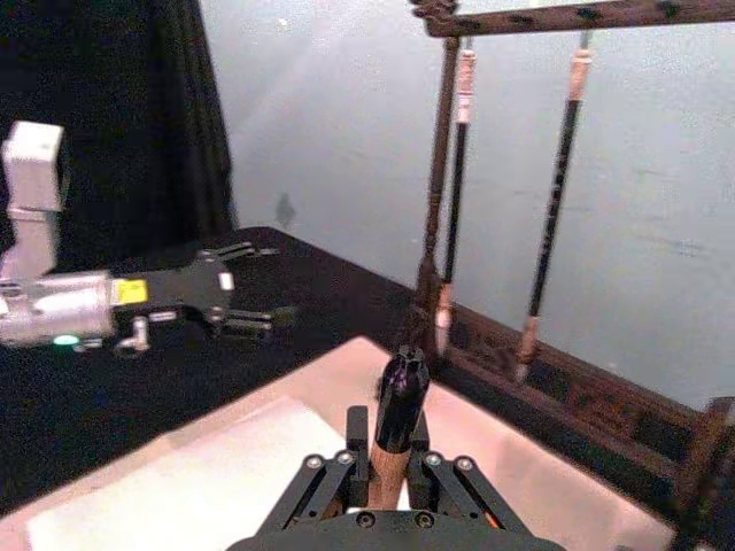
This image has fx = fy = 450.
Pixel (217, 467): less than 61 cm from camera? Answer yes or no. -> Yes.
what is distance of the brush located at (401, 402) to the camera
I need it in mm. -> 128 mm.
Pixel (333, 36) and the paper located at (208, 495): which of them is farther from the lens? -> Pixel (333, 36), it's more distant.
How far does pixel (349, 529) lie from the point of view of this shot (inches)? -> About 3.8 in from the camera.
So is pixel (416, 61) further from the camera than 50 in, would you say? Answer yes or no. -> No.
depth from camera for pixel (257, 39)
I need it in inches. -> 30.3 in.
